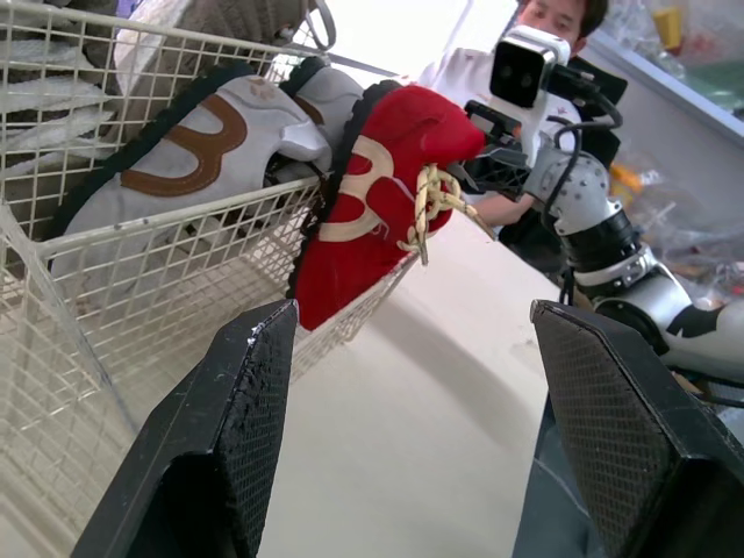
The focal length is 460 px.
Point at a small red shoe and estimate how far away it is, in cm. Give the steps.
Position in the image: (401, 130)
Edges: (360, 295), (440, 95)
Size in the image = √((440 - 360)² + (295 - 95)²) = 215 px
True size ≈ 12.4 cm
Depth = focal length × true size / size in the image = 460 × 12.4 / 215 = 26.5 cm
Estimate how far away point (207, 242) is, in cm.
23.5
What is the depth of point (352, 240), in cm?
27.0
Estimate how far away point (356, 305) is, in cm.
29.3
